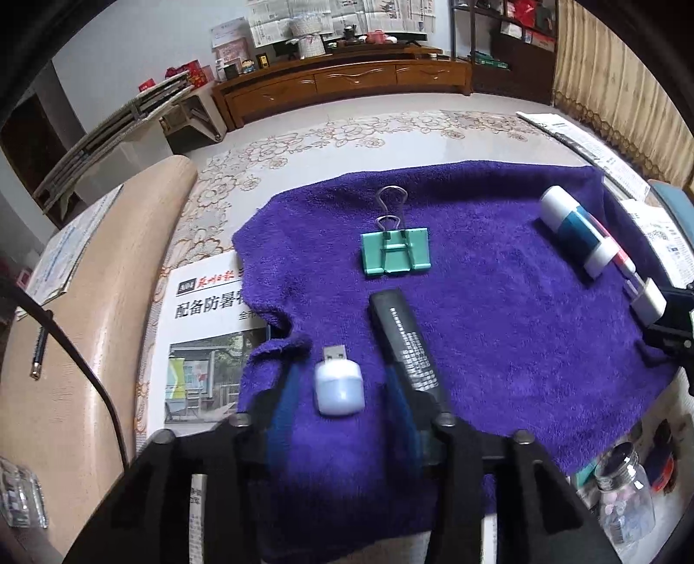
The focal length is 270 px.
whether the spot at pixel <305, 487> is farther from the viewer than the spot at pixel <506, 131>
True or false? false
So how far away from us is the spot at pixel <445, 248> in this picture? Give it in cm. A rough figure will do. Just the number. 17
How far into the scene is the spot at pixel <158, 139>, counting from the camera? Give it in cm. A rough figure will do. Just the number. 91
